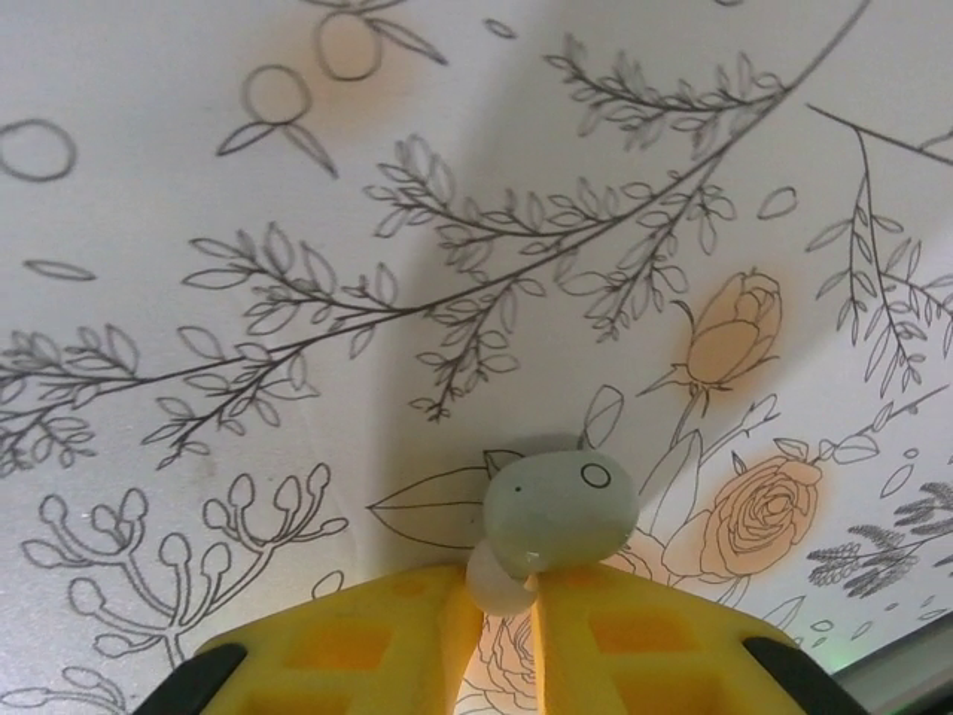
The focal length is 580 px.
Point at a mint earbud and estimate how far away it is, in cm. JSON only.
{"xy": [559, 511], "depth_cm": 8.1}
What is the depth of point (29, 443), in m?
0.063
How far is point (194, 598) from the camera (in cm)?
7.6
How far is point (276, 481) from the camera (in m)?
0.074
